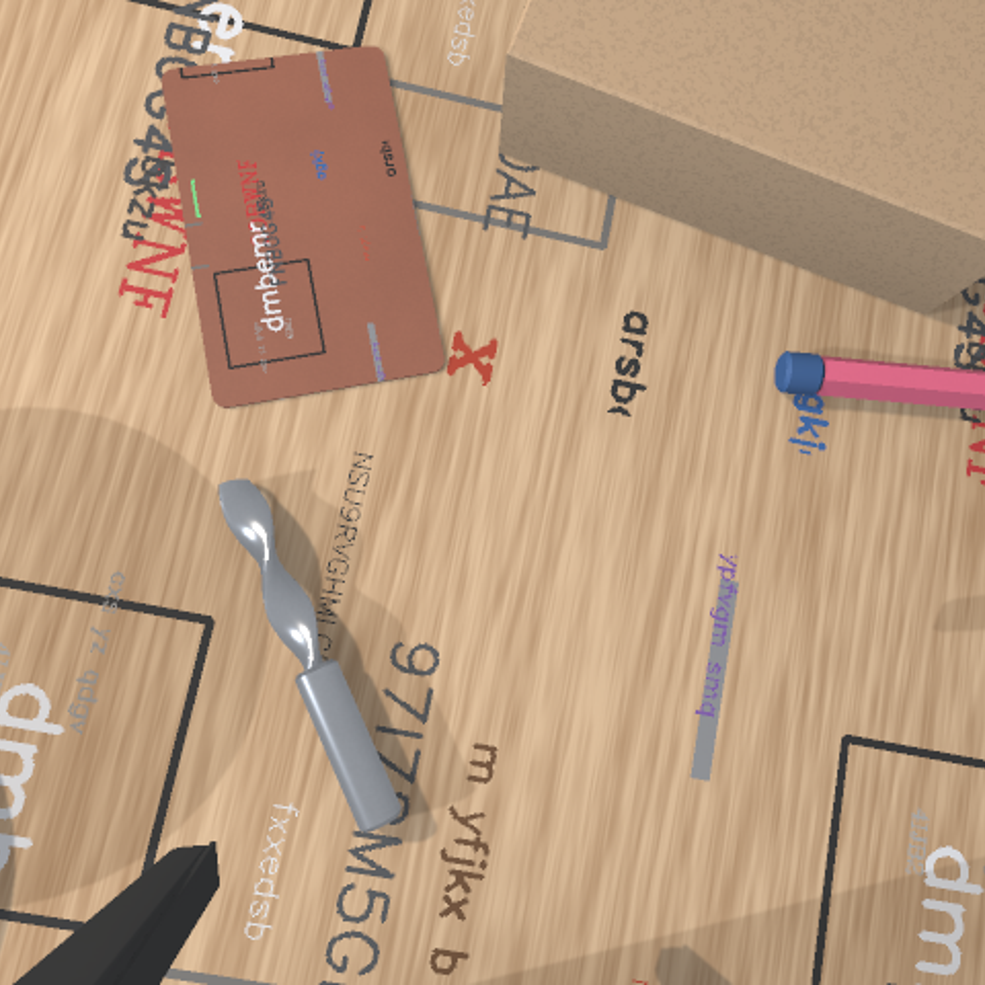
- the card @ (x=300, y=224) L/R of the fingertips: left
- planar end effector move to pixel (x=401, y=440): left 0.04 meters; up 0.05 meters
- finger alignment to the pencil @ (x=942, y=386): right 0.09 meters; up 0.06 meters
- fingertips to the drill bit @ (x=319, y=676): 0.09 meters
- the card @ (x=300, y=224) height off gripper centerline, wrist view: up 0.10 meters
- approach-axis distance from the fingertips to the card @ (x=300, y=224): 0.10 meters
